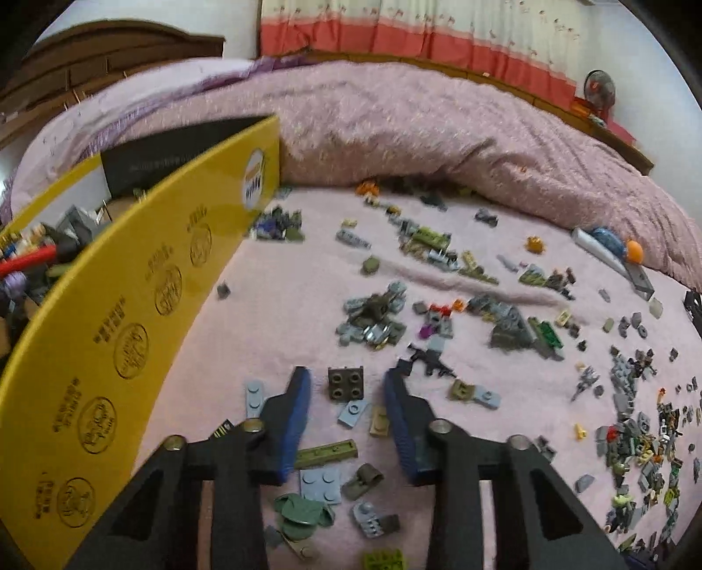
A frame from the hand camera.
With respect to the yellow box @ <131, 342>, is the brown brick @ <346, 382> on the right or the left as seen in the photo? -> right
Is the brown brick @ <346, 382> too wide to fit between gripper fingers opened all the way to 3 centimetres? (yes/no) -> no
